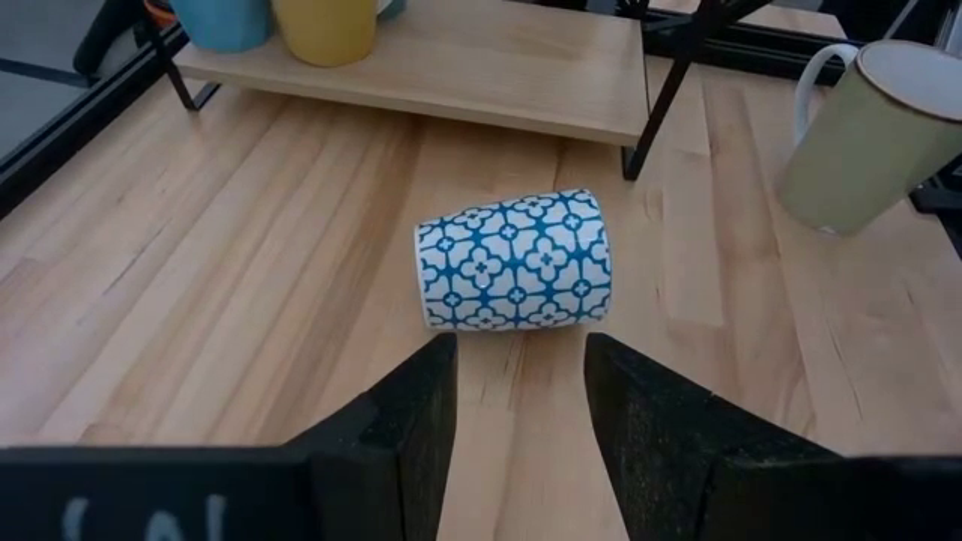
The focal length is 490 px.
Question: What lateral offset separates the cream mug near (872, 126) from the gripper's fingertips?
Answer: right: 255 mm

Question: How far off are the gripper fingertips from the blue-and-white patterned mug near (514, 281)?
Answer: 157 mm

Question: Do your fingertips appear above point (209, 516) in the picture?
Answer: yes

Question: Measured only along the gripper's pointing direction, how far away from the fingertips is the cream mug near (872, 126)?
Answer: 249 mm

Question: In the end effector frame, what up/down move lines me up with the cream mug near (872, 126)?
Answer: up: 38 mm

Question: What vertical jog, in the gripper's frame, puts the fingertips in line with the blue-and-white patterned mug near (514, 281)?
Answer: down: 39 mm

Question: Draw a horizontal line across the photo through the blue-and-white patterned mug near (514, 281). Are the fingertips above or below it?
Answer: below

